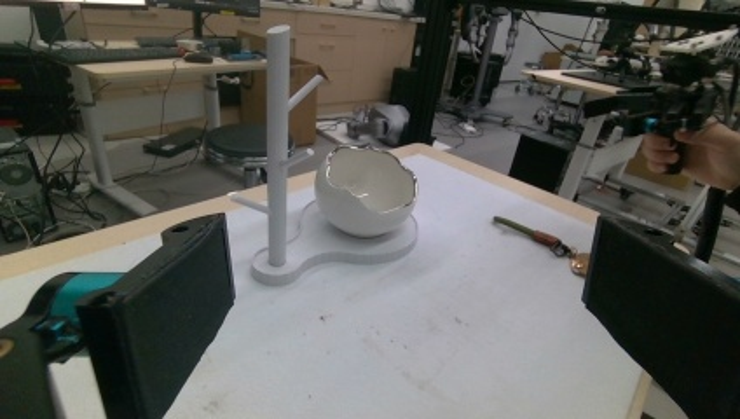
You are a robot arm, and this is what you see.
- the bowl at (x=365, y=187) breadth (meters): 0.132
